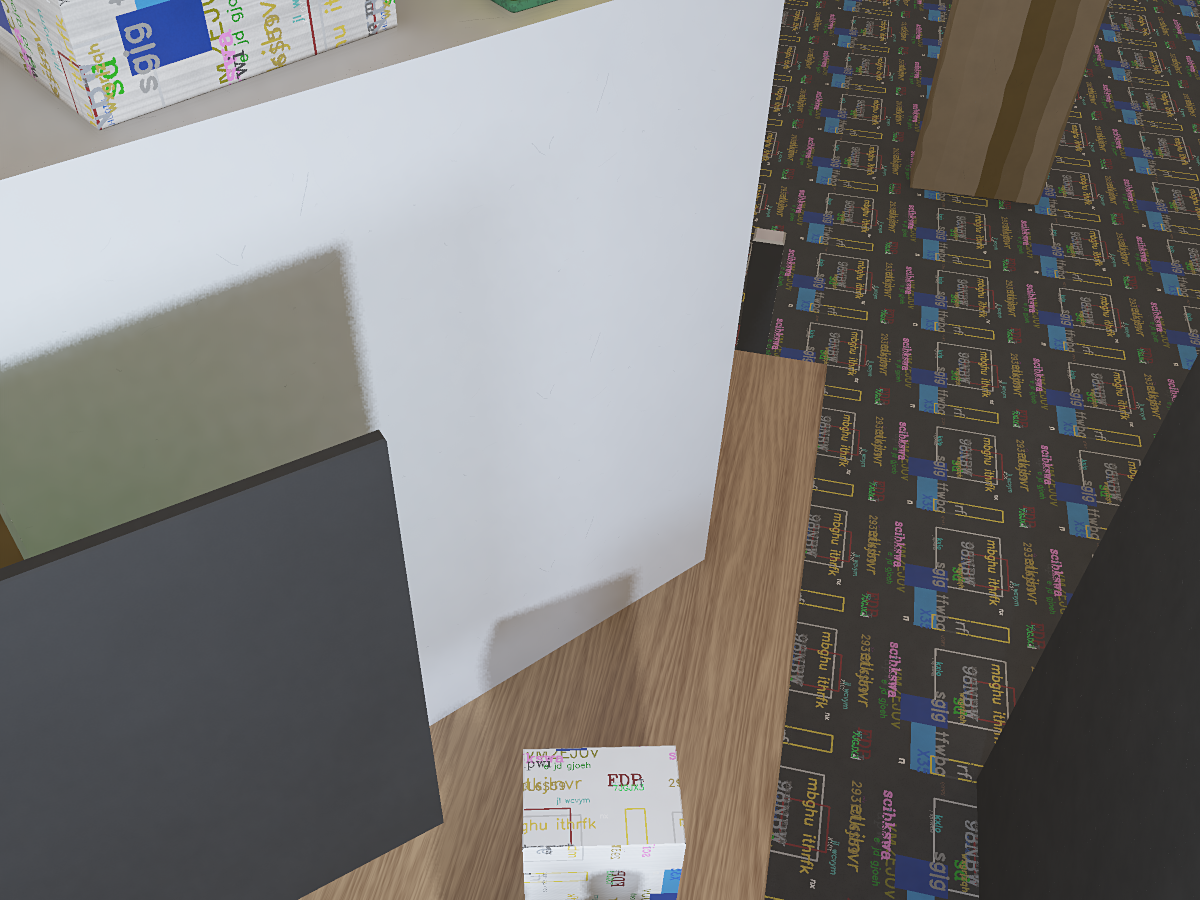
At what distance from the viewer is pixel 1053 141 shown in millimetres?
2783

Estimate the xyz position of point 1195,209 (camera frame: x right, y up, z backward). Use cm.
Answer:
(155.8, 62.9, -291.9)

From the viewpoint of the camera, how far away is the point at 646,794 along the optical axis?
672 millimetres

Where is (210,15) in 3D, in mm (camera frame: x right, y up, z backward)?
(-167, 187, -479)

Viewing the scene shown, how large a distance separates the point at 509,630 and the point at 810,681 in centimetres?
107.8

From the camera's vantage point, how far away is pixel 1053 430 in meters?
2.296

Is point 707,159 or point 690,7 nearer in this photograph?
point 690,7

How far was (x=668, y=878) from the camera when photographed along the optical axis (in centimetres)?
68.1

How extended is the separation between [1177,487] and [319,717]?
925 millimetres

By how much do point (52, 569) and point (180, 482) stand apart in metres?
0.189

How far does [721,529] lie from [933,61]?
2.923 metres

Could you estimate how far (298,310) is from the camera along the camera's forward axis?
1.872 feet

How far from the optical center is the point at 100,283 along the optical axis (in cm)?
49.4

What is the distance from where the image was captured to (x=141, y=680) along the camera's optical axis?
1.514ft

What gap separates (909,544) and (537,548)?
4.520ft

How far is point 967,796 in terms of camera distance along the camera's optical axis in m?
1.703

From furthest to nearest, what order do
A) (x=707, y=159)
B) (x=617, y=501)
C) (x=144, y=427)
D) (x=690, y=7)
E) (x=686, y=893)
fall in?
(x=617, y=501) > (x=686, y=893) > (x=707, y=159) > (x=690, y=7) > (x=144, y=427)

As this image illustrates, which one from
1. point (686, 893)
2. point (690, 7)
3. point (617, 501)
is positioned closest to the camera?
point (690, 7)

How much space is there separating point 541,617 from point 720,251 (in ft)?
1.082

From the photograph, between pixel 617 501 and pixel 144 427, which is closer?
pixel 144 427

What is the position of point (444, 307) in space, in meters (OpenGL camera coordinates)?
(-0.088, 0.081, -0.633)

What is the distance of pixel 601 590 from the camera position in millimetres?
935

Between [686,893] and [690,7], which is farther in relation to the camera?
[686,893]
